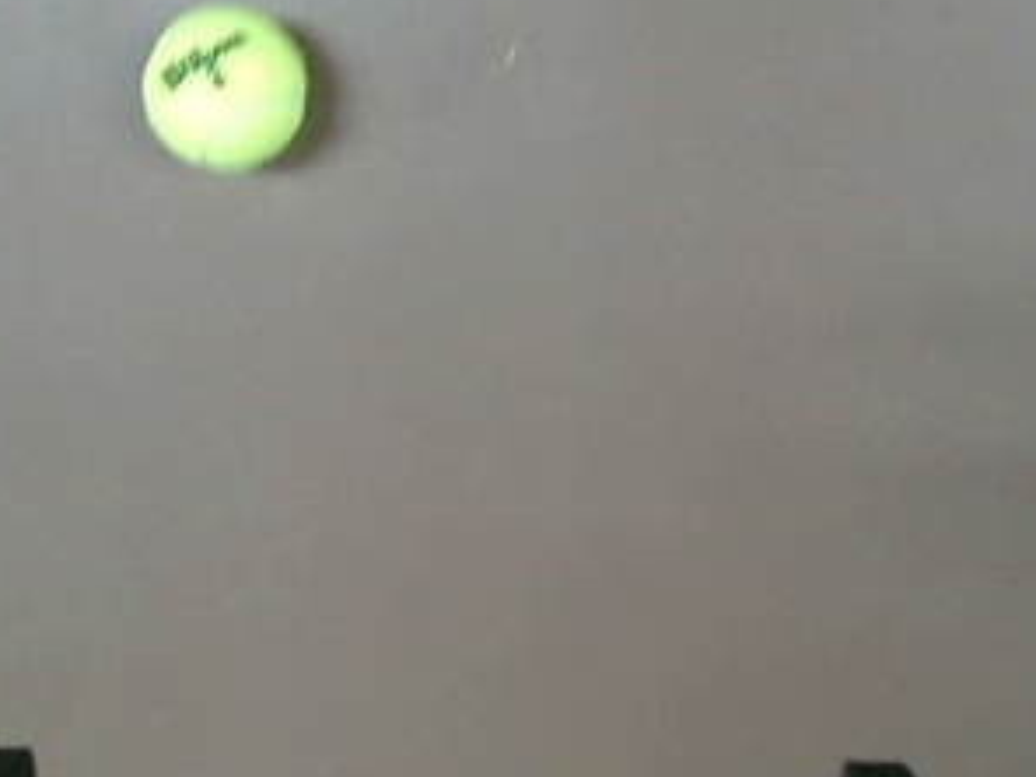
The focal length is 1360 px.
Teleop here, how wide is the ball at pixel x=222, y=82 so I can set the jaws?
about 6.9 centimeters
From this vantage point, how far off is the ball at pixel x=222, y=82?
about 56.0 centimeters
